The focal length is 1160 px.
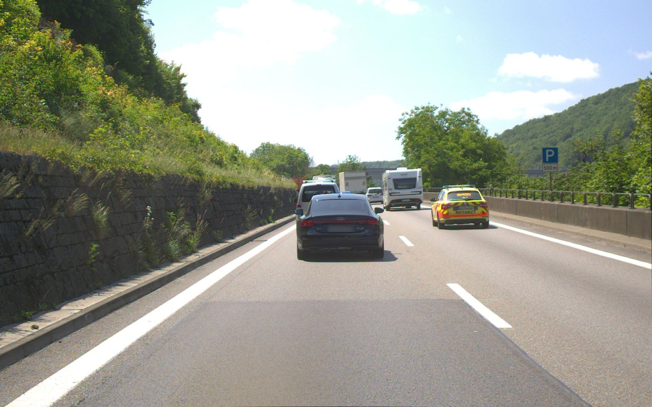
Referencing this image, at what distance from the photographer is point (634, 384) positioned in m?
9.08

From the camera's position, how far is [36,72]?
2473 centimetres

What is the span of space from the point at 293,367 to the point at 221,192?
78.1 feet

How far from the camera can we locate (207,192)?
3029 centimetres

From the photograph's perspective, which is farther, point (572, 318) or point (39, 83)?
point (39, 83)

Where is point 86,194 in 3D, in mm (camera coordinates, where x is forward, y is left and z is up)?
(16741, 3418, 63)

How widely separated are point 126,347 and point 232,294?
5.93 metres

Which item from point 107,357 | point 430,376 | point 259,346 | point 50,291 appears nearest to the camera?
point 430,376

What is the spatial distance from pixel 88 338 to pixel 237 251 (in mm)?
16588

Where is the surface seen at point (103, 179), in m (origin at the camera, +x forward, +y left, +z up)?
(18.19, 3.45, 0.31)

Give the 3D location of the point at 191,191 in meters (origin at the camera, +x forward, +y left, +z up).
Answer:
(27.50, 3.14, 0.19)

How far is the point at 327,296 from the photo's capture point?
16.5 meters

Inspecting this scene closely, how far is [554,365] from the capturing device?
1015 centimetres

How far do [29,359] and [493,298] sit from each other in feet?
25.8

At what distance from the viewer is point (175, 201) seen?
24807mm

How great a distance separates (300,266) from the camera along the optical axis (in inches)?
910

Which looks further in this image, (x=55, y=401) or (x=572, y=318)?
(x=572, y=318)

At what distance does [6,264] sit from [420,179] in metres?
62.0

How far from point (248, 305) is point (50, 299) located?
123 inches

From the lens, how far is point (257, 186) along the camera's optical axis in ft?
149

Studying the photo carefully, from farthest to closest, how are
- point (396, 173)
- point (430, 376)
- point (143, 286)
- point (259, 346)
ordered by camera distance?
point (396, 173) > point (143, 286) > point (259, 346) > point (430, 376)

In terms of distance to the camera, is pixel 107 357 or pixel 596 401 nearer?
pixel 596 401

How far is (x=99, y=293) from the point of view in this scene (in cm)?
1551
